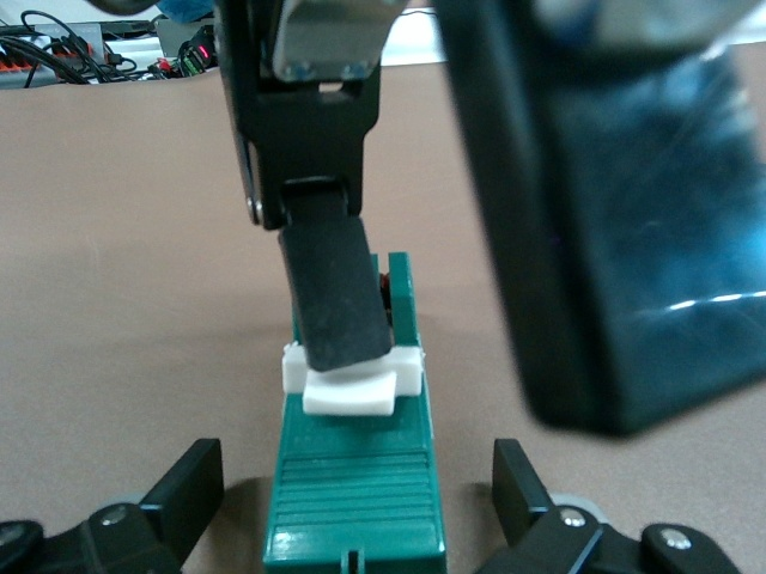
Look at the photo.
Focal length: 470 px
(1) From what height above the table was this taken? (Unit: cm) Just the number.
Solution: 14.2
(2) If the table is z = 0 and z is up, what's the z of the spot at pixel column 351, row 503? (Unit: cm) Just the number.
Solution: 3.2
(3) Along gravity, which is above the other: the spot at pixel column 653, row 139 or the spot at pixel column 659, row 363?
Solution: spot at pixel column 653, row 139
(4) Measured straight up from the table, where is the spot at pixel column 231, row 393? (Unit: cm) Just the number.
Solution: 0.0
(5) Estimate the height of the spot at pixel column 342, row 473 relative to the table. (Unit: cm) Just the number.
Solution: 3.2
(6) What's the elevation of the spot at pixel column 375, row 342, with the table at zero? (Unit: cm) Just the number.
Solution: 5.7
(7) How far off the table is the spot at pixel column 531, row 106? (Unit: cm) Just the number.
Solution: 11.2
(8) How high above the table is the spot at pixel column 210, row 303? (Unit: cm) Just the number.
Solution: 0.0
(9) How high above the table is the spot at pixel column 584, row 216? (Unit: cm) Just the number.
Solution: 8.8
